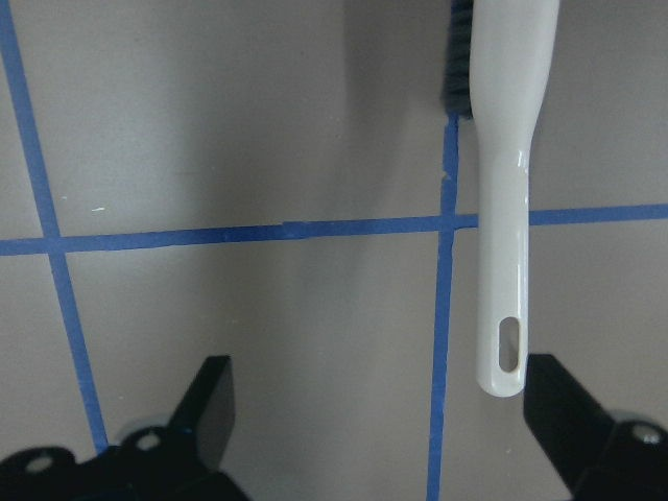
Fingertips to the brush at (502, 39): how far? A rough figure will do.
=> 16 centimetres
